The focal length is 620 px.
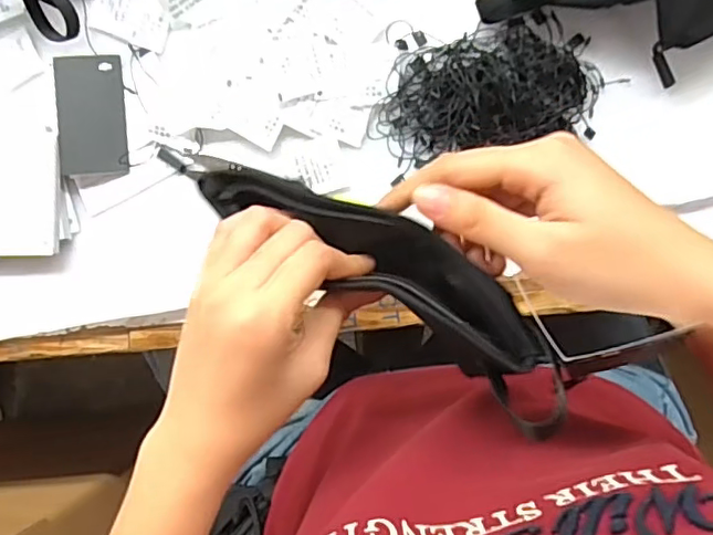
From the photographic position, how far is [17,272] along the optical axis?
1.540 feet

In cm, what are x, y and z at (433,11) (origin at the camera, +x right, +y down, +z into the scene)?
(5.4, -18.2, 44.6)

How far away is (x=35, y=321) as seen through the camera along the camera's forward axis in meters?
0.47

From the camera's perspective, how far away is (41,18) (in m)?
0.45

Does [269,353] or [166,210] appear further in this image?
[166,210]

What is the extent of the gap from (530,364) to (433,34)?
26.9 centimetres

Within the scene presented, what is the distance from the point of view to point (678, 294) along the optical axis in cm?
25.2

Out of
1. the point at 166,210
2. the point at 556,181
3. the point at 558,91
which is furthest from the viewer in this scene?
the point at 166,210

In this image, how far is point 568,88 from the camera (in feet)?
1.40

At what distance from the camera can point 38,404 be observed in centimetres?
129.4

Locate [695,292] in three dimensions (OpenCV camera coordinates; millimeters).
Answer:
(131, 10, 252)

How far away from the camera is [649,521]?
0.21 m

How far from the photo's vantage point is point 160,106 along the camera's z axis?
459 mm

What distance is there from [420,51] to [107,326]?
0.31m

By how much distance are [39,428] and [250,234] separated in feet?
3.75

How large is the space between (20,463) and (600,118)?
952 mm

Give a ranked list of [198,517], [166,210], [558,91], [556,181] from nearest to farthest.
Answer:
[556,181] → [198,517] → [558,91] → [166,210]

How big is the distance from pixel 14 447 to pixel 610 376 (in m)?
0.98

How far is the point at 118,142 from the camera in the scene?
463 millimetres

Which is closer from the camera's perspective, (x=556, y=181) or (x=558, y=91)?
(x=556, y=181)

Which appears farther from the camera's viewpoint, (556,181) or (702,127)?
(702,127)

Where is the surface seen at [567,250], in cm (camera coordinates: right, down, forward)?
(8.4, -0.7, 25.5)

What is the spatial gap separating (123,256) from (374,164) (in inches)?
8.13
